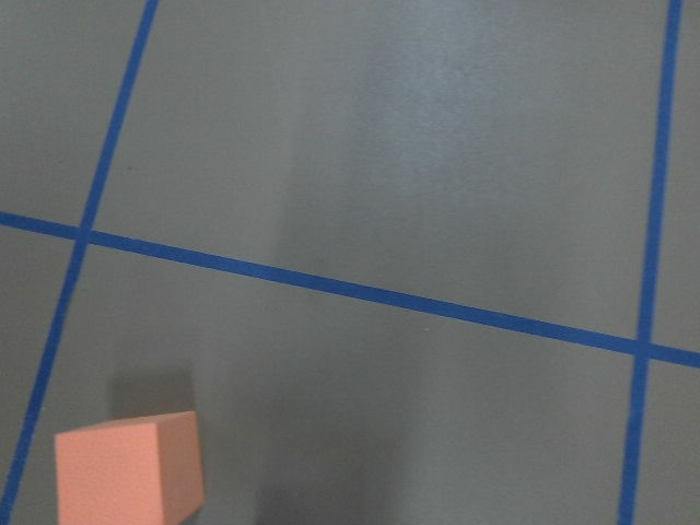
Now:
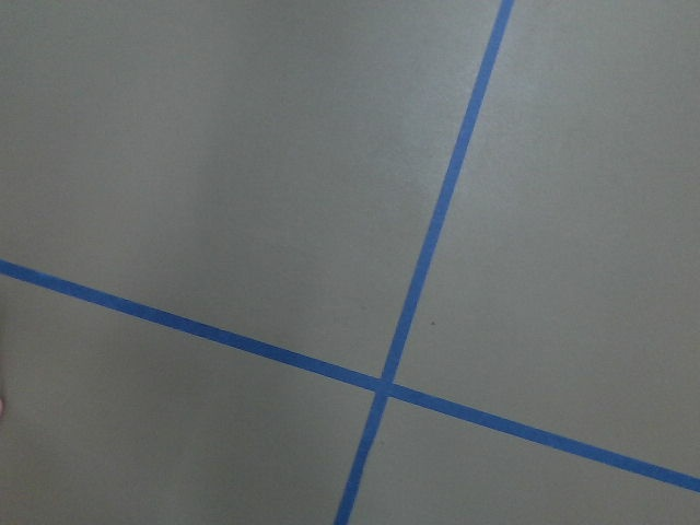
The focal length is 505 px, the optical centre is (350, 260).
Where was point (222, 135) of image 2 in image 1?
out of view
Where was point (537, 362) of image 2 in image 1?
[236, 192]
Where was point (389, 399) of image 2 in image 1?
[89, 246]
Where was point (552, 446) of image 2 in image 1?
[255, 274]
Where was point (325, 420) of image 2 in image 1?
[27, 273]
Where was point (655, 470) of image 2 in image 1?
[366, 286]
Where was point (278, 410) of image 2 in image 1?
out of view
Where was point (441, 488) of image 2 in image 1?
[142, 326]
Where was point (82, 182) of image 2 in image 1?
out of view
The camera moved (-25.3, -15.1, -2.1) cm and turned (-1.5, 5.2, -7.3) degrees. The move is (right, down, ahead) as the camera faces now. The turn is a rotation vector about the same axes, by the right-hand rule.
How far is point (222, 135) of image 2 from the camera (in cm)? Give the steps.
Match in image 1: out of view, so can't triangulate
Estimated depth ≈ 39.5 cm
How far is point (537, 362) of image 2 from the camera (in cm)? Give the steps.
Match in image 1: (236, 192)
Lens distortion: small
Without the rotation = (236, 192) rotated by (1.5, -5.2, 7.3) degrees = (197, 159)
Shift in x = 197 − 537 = -340 px
Pixels from centre = 197 − 350 = -153 px
Depth = (focal length × move right − pixels from centre × move ahead) / shift = (505 × (-25.3) − (-153) × (-2.1)) / (-340) = (-12776.5 − 321.3) / (-340) = -13097.8 / (-340) = 38.5 cm
